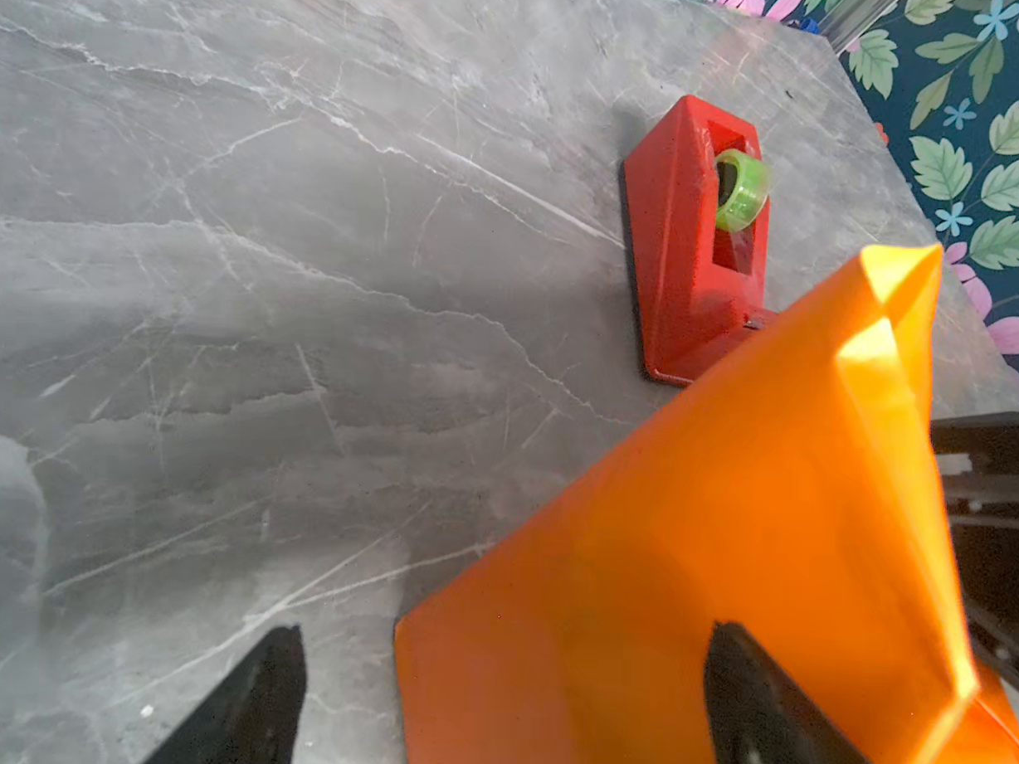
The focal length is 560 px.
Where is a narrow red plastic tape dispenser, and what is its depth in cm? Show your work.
Position in the image: (682, 249)
Edges: (626, 245), (768, 234)
Size in the image = √((768 - 626)² + (245 - 234)²) = 142 px
Actual size ≈ 8.2 cm
Depth = focal length × actual size / size in the image = 560 × 8.2 / 142 = 32.3 cm
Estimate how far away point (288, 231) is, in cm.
26.1
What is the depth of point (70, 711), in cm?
16.9
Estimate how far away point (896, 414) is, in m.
0.085
